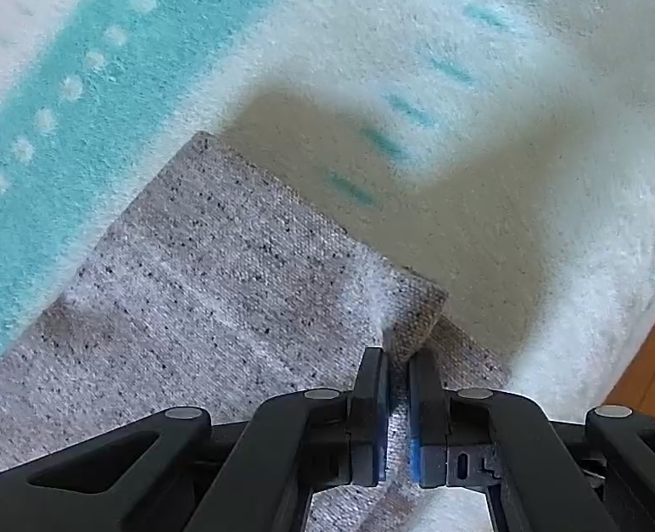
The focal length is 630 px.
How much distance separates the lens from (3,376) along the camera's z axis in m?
0.213

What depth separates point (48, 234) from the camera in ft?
0.798

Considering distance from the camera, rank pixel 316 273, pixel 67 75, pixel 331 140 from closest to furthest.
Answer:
pixel 316 273
pixel 331 140
pixel 67 75

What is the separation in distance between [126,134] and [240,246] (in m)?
0.088

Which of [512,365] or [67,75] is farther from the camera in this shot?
[67,75]

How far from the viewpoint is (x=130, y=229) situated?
0.690 ft

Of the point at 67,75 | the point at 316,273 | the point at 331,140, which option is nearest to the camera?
the point at 316,273

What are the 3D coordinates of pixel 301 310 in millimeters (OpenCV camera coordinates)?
(-8, 13, 190)

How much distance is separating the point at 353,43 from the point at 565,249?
11.4 centimetres

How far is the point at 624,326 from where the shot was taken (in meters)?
0.198

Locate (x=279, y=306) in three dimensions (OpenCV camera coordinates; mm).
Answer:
(-15, 12, 192)

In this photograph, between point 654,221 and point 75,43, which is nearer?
point 654,221

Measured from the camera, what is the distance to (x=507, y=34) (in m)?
0.227

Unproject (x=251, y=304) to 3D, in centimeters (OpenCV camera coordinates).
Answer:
(-2.4, 1.2, 19.5)

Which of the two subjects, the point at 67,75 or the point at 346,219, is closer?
the point at 346,219

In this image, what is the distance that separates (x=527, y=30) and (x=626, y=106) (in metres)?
0.049

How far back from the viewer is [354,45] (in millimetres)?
238

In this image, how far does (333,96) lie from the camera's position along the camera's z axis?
23.3cm

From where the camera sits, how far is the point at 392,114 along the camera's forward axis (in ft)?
0.744

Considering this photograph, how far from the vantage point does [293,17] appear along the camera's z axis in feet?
0.814

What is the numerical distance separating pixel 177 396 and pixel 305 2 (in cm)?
16.5

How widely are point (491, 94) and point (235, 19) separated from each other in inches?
4.50

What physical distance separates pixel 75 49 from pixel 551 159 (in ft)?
0.724
